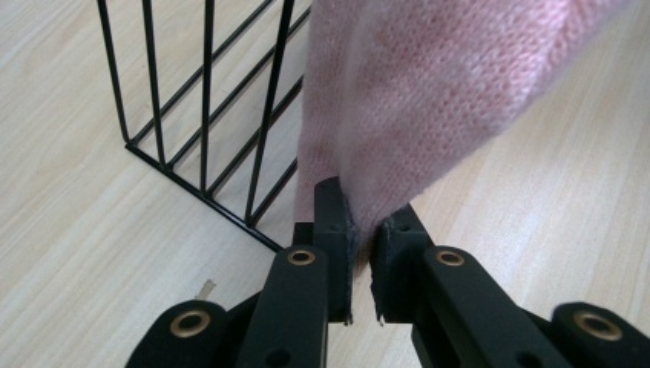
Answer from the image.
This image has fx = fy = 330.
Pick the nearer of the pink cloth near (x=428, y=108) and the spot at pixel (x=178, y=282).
It's the pink cloth near (x=428, y=108).

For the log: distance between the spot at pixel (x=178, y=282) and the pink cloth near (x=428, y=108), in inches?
I'd say 6.9 inches.

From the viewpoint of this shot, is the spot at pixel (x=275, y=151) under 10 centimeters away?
no

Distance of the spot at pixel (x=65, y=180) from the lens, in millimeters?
Its depth is about 209 millimeters.

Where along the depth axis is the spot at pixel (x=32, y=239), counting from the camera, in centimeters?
Roughly 19.6 centimeters from the viewpoint.

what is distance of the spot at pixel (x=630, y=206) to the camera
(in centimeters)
Roughly 21.1 centimeters.

